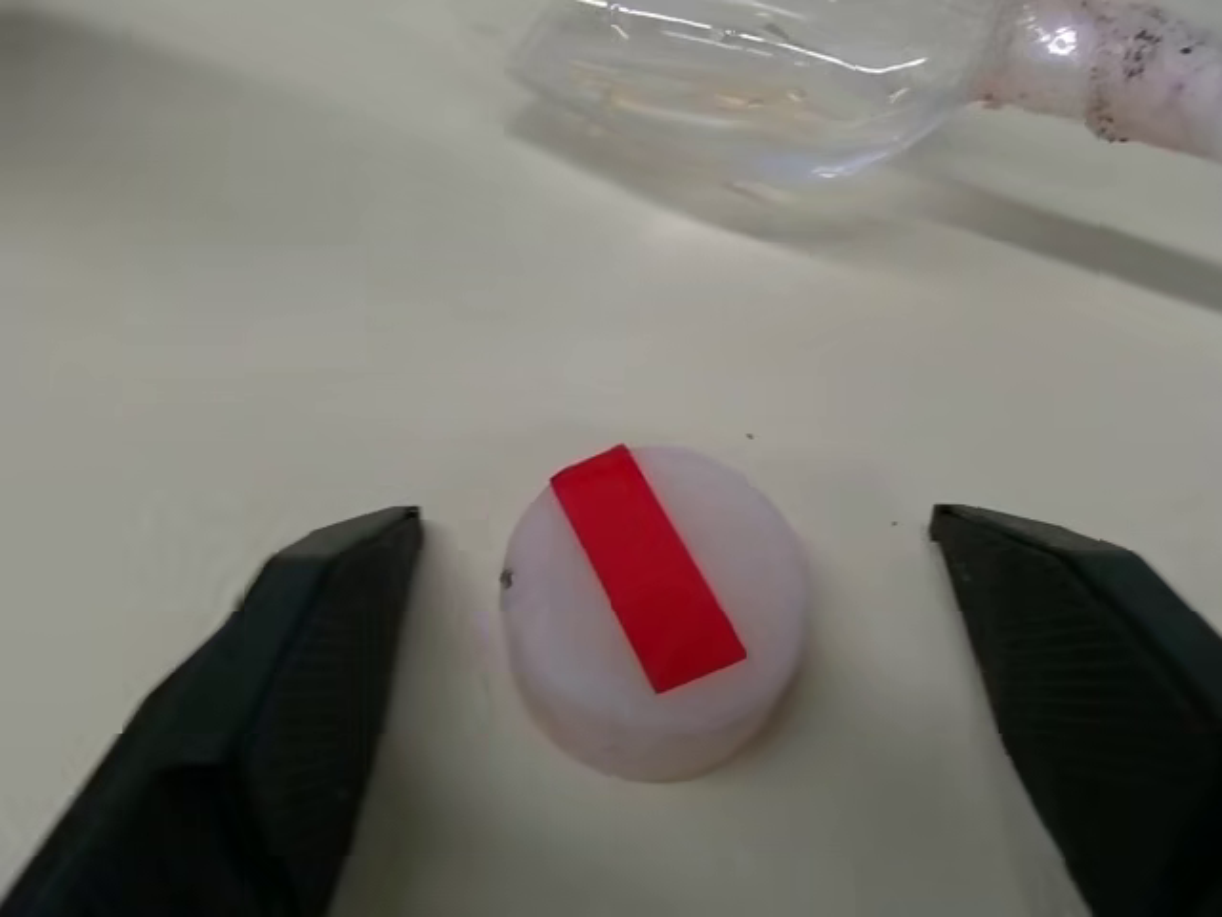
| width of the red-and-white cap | 3.5 cm. |
